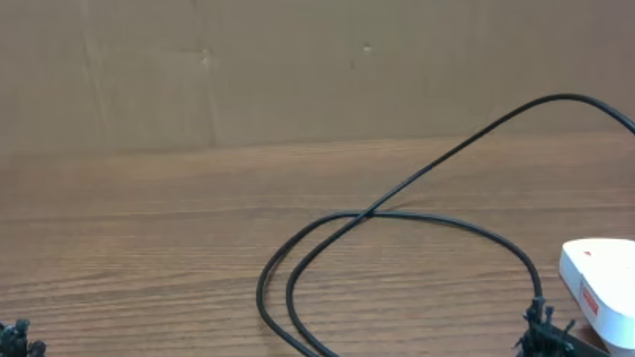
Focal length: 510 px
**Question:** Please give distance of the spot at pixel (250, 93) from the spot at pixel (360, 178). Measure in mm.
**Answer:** 178 mm

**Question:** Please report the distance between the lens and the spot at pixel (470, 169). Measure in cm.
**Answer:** 54.6 cm

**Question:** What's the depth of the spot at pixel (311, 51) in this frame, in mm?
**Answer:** 589 mm

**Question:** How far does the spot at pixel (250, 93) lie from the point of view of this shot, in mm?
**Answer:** 616 mm

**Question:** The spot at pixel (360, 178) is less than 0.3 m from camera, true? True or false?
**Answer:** false

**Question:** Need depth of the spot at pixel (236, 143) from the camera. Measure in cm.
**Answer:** 64.6 cm

